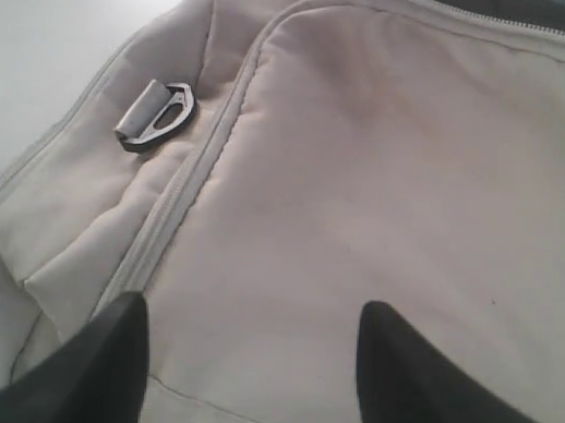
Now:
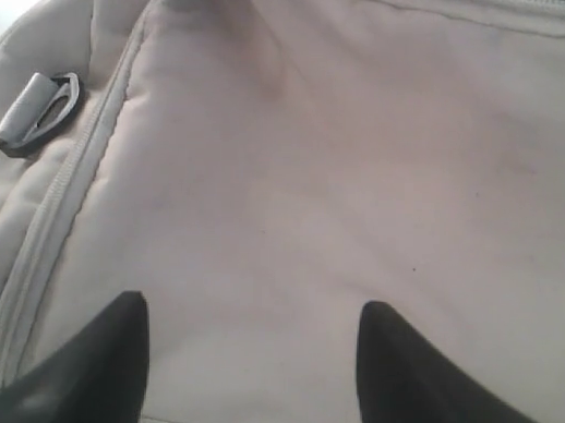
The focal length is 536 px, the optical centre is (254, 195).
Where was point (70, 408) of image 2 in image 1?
on the gripper
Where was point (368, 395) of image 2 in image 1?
on the gripper
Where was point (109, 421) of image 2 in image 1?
on the gripper
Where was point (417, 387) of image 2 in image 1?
on the gripper
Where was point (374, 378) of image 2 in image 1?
on the gripper
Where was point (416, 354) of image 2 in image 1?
on the gripper
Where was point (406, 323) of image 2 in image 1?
on the gripper
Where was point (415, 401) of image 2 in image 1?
on the gripper
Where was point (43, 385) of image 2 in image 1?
on the gripper
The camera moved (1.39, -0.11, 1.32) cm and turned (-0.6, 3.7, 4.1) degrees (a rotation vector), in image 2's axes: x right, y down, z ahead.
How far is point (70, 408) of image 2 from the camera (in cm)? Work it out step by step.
Same point in image 1: it moves with the camera, so can't triangulate
Depth by eye ≈ 7.4 cm
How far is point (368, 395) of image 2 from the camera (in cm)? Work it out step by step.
Same point in image 1: it moves with the camera, so can't triangulate
Depth by eye ≈ 10.9 cm
